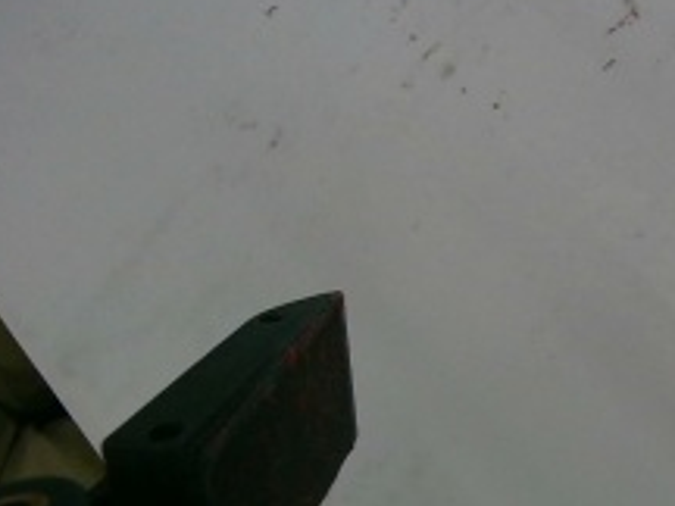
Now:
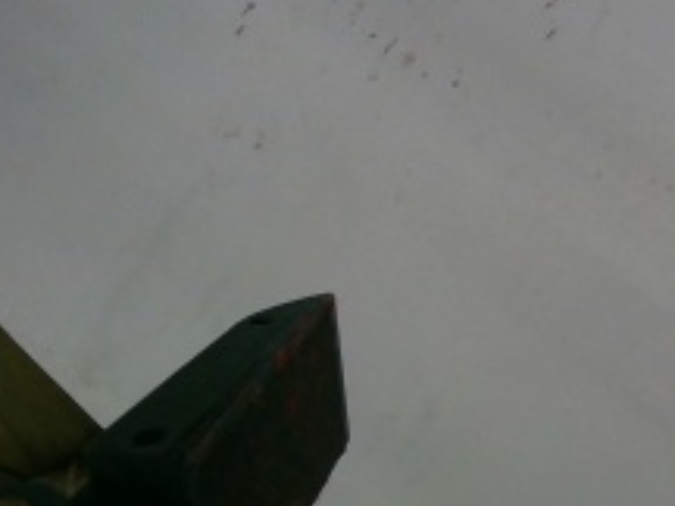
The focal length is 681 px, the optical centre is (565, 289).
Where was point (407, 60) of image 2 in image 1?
[447, 71]
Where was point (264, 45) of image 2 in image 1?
[294, 30]
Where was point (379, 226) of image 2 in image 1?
[392, 253]
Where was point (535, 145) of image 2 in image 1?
[574, 189]
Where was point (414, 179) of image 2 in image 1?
[436, 207]
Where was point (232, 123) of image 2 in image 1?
[250, 113]
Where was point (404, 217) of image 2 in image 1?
[420, 247]
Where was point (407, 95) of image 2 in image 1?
[442, 110]
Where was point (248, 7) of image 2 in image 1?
out of view
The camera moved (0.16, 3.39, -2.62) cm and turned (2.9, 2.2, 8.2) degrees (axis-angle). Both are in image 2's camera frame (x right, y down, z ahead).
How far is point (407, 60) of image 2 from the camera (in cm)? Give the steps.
Match in image 1: (447, 71)
Lens distortion: small
With the camera's turn undone = (447, 71) rotated by (-2.9, -2.2, -8.2) degrees = (394, 127)
Parallax in y = 127 − 60 = 67 px
Pixels from centre = 127 − 289 = -162 px
Depth = (focal length × move down − pixels from centre × move ahead) ÷ parallax = (681 × 3.39 − (-162) × (-2.62)) ÷ 67 = (2308.59 − 424.44) ÷ 67 = 1884.15 ÷ 67 = 28.1 cm
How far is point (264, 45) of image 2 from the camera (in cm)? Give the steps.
Match in image 1: (294, 30)
Lens distortion: small
With the camera's turn undone = (294, 30) rotated by (-2.9, -2.2, -8.2) degrees = (236, 107)
Parallax in y = 107 − 45 = 62 px
Pixels from centre = 107 − 289 = -182 px
Depth = (focal length × move down − pixels from centre × move ahead) ÷ parallax = (681 × 3.39 − (-182) × (-2.62)) ÷ 62 = (2308.59 − 476.84) ÷ 62 = 1831.75 ÷ 62 = 29.5 cm
